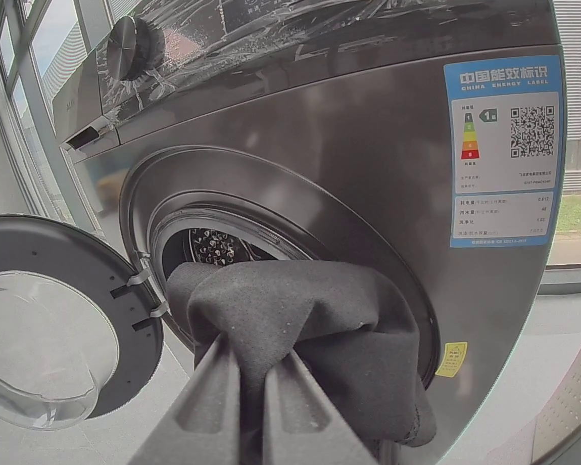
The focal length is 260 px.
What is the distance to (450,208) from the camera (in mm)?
152

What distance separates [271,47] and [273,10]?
0.02 metres

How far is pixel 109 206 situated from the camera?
1.145 feet

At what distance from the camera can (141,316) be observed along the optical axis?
15.75 inches

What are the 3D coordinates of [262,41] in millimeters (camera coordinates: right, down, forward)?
(-13, -113, 130)

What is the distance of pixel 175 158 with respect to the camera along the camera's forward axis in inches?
9.05

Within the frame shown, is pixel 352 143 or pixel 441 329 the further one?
pixel 441 329

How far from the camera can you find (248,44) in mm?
134

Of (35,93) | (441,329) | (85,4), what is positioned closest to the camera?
(441,329)

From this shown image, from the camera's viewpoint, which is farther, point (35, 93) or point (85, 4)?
point (35, 93)

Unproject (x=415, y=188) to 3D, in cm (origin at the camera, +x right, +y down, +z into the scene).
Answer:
(7.7, -2.5, 15.4)

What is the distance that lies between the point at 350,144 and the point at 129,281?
0.40 meters

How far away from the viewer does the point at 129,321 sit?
392 mm

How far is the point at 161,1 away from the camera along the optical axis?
0.469 ft

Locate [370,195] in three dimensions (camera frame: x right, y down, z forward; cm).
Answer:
(5.2, -2.3, 17.0)

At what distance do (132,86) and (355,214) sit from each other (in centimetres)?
22.3

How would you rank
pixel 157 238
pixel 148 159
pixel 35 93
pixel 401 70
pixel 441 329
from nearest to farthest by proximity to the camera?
pixel 401 70 < pixel 441 329 < pixel 148 159 < pixel 157 238 < pixel 35 93

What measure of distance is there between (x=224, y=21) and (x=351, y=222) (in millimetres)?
162

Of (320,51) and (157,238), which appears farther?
(157,238)

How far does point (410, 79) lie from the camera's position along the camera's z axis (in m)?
0.12

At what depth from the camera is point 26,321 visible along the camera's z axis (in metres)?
0.28

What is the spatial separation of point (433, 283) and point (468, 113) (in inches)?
4.62

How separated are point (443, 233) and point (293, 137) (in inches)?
4.56
